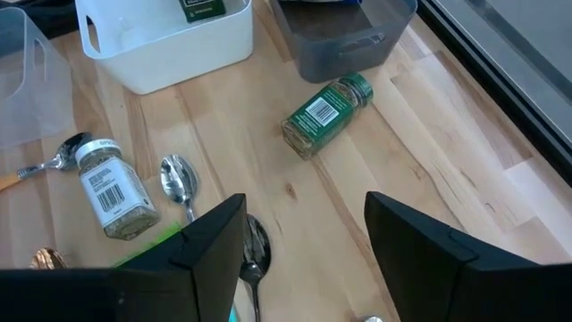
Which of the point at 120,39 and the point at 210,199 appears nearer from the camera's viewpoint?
the point at 210,199

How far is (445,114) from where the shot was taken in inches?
13.89

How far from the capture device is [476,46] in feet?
1.215

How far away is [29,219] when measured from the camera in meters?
0.328

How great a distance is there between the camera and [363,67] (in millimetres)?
371

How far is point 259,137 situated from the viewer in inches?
13.95

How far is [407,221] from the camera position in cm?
7.9

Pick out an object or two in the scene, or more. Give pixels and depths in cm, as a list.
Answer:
- green spice jar (326, 114): 31.2 cm

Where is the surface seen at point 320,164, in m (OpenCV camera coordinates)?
(0.042, 0.006, 0.337)

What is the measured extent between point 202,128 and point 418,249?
1.070 feet

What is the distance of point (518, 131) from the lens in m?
0.339

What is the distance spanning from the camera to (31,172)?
0.346m

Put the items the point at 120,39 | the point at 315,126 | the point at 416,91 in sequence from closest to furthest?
the point at 315,126, the point at 416,91, the point at 120,39

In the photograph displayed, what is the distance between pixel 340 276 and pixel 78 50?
0.472 m

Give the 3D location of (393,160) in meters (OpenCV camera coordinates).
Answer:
(0.126, 0.002, 0.335)

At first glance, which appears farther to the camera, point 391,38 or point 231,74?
point 231,74

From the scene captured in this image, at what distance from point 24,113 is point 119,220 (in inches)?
7.14

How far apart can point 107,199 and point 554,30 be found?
1963mm
